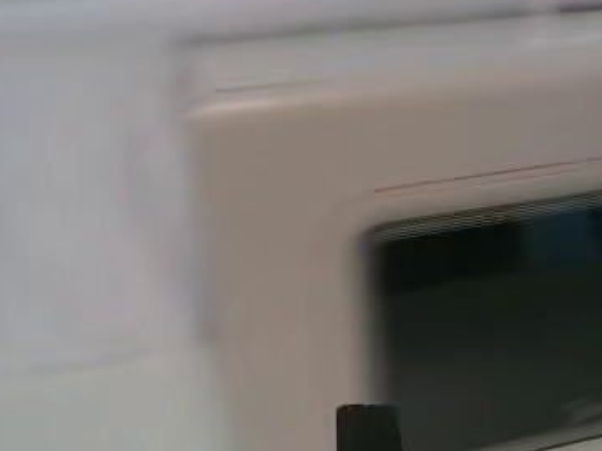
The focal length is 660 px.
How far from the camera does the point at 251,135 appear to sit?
8.69 inches

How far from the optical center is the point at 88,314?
0.555 m

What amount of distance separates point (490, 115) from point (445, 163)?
0.024 meters

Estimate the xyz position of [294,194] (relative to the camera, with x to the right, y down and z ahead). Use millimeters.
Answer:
(-2, -11, 231)

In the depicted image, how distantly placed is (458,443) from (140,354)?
35.0cm

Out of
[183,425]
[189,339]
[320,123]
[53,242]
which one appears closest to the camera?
[320,123]

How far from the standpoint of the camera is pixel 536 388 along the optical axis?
0.965ft

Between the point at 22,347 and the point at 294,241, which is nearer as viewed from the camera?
the point at 294,241

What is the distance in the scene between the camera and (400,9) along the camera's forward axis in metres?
0.516

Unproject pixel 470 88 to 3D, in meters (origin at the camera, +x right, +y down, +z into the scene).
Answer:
(0.061, -0.049, 0.232)

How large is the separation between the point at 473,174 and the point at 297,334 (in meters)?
0.089

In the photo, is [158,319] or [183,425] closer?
[183,425]

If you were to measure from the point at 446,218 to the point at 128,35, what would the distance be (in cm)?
32.6

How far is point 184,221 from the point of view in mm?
543

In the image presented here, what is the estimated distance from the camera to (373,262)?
0.251 meters

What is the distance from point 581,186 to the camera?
0.258 m

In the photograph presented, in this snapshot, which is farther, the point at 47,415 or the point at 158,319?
the point at 158,319

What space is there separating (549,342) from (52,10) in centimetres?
39.8

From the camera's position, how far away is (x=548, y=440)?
30.4 centimetres

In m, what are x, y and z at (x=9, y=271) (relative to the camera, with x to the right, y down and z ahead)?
(-0.229, 0.035, 0.528)

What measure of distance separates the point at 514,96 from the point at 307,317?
0.112m

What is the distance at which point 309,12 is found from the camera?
507 mm

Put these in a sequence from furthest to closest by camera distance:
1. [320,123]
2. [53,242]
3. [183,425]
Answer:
1. [53,242]
2. [183,425]
3. [320,123]
